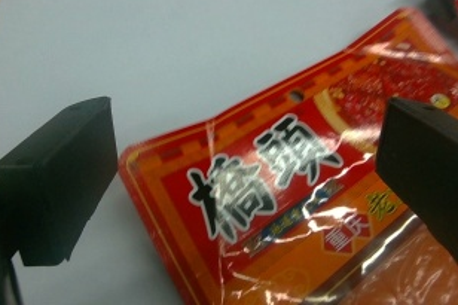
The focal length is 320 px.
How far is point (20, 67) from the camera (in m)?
0.16
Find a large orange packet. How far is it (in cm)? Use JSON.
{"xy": [277, 219], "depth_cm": 12.4}
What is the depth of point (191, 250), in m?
0.11
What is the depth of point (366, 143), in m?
0.14
